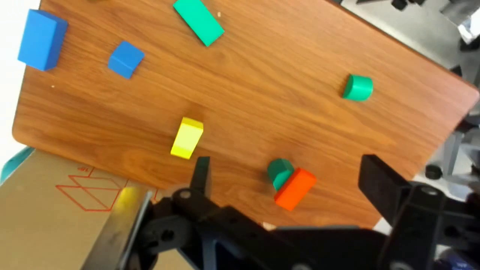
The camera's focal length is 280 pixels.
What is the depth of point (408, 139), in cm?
42.4
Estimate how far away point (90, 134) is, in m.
0.371
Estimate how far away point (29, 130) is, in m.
0.361
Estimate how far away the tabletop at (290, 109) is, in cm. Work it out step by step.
True size ≈ 54.1 cm
Edge pixels: (65, 37), (431, 155)
Apparent size = √((431 − 65)² + (155 − 37)²) = 385 px
Distance = focal length × true size ÷ apparent size = 280 × 54.1 ÷ 385 = 39.3 cm
